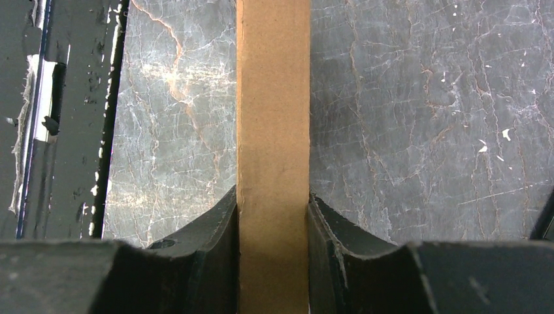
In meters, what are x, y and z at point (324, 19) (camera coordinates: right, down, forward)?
(0.043, -0.123, 0.250)

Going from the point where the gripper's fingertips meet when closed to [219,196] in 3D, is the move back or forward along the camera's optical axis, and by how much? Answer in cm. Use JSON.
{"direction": "forward", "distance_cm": 9.8}

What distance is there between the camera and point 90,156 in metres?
0.245

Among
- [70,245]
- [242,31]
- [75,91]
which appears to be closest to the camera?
[70,245]

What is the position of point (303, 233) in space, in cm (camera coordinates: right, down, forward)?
(1.1, 3.0, 11.2)

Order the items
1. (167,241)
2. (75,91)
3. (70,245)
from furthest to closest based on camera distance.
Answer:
(75,91)
(167,241)
(70,245)

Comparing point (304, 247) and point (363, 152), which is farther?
point (363, 152)

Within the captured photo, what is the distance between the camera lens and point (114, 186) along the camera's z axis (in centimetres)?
24.5

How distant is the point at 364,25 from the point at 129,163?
9.50 inches

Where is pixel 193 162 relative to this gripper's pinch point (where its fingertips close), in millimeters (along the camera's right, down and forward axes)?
(-71, -13, 97)

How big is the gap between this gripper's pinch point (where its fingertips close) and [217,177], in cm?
11.0

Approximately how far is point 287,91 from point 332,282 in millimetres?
70

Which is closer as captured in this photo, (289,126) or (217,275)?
(217,275)

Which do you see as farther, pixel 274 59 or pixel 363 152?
pixel 363 152

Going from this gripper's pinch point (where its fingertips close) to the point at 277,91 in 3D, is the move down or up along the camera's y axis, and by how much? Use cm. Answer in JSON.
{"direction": "up", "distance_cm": 4.2}

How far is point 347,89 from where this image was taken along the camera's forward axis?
0.822 ft

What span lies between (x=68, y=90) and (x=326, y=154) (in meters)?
0.233

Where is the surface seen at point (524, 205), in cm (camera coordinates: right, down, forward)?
(22.7, 4.3, 25.4)

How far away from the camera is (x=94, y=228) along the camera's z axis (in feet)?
0.803

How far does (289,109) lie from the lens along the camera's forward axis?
0.110 m

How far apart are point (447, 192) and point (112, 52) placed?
323mm

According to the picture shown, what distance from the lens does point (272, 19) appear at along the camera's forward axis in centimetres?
10.7

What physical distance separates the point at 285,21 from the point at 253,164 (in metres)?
0.057

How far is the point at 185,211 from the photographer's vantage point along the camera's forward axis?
9.71 inches

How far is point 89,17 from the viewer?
0.245m

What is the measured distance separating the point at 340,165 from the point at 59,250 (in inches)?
9.15

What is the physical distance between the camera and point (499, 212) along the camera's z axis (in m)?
0.254
